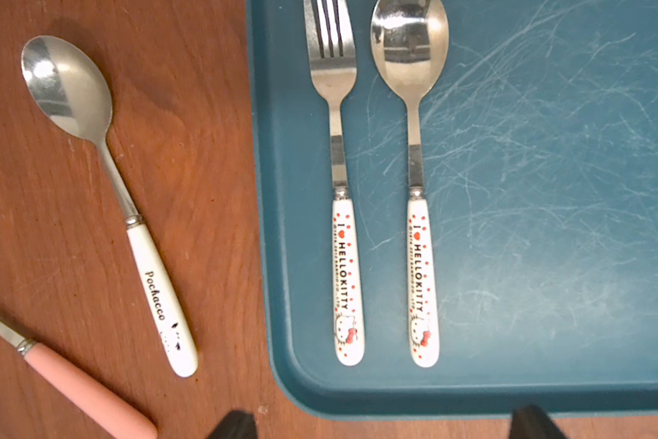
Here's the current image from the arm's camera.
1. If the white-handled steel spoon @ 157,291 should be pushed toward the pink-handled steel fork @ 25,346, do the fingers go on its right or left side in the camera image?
right
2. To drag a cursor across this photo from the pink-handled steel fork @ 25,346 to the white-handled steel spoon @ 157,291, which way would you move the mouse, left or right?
right
